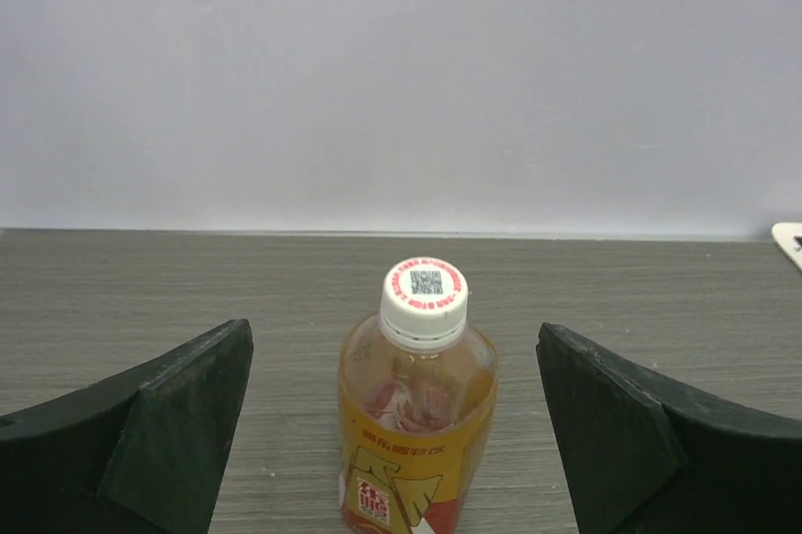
Prompt: Can you say whether the white cap located at (425, 285) must move left to come in line with the gripper, which is not moving? (Y/N)
Response: Y.

Prompt: what's the camera-frame offset from the white cap located at (425, 285) to the orange bottle located at (418, 359) (left/right, up/down, forward/back)?
Response: Left by 0.1 inches, down by 1.0 inches, forward by 0.2 inches.

